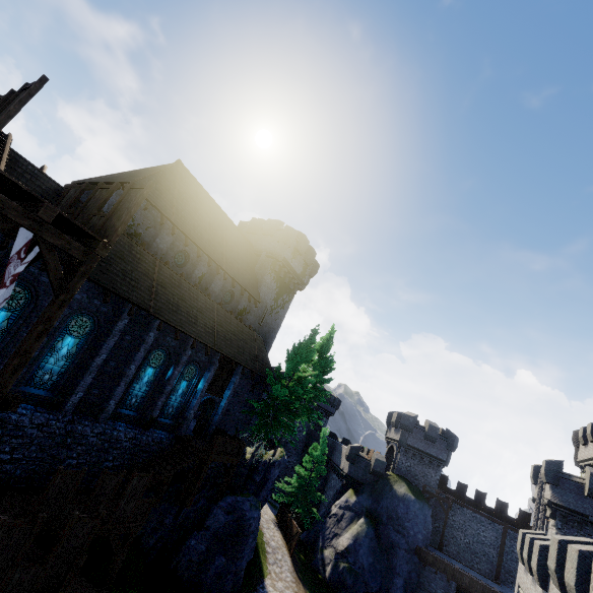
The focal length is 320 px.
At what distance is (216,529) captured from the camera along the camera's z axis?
2076 cm

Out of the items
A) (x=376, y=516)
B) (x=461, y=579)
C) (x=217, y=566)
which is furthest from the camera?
(x=376, y=516)

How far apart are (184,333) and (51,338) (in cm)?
695

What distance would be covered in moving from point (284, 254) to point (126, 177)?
15513 millimetres

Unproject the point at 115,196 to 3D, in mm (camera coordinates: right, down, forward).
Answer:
(-10698, -5908, 18717)

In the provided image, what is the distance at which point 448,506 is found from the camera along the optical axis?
3508 centimetres

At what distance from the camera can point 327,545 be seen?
33.1 metres

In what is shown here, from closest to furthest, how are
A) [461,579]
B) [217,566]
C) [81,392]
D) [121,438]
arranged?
[81,392], [121,438], [217,566], [461,579]

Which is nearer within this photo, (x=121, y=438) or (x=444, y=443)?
(x=121, y=438)

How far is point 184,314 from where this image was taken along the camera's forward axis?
20.3 meters

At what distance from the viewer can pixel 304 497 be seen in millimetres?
36053

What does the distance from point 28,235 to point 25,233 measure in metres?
0.27

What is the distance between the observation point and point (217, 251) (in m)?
25.7

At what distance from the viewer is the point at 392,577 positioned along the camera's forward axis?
99.6 feet

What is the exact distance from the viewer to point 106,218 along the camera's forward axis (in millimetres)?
9269

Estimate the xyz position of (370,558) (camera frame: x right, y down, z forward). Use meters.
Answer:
(6.73, 24.13, 30.75)

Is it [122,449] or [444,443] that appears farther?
[444,443]

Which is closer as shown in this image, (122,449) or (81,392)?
(81,392)

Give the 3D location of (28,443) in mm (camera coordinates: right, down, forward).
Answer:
(-11404, 6230, 13700)

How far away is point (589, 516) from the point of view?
85.4 ft

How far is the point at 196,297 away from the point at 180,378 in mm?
5431

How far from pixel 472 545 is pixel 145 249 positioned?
4343 cm

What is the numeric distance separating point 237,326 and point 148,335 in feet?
29.8
